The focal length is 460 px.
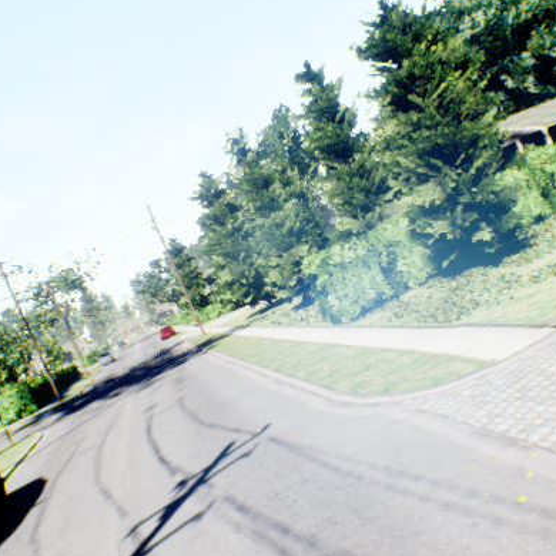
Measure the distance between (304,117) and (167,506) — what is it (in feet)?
69.9

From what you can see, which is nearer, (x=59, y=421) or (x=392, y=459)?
(x=392, y=459)

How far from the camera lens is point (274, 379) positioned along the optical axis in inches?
527

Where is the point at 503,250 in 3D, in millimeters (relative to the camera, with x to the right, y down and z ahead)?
(8693, -1076, 17008)

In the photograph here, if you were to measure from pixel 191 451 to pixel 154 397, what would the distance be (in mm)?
10026

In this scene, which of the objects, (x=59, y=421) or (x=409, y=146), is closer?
(x=409, y=146)

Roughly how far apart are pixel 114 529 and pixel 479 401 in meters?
6.35

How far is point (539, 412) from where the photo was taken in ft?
18.0

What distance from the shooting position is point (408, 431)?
260 inches

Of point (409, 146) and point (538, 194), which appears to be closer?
point (409, 146)

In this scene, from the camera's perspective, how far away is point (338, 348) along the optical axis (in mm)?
13098

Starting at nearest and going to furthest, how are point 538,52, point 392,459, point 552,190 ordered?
1. point 392,459
2. point 552,190
3. point 538,52

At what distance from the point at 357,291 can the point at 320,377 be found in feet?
19.1

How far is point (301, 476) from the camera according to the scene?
673cm

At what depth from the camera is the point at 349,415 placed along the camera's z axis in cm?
814

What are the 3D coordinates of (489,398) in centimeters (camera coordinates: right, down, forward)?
(303, 171, 640)

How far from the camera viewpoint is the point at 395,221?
17.0 meters

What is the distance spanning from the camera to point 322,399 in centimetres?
975

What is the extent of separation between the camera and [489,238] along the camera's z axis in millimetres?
14923

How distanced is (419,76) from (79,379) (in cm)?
5232

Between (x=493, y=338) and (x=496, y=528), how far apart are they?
16.2ft

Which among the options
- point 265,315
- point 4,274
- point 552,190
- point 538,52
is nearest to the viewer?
point 552,190

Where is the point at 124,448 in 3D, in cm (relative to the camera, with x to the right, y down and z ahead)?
(-427, 478, 1325)
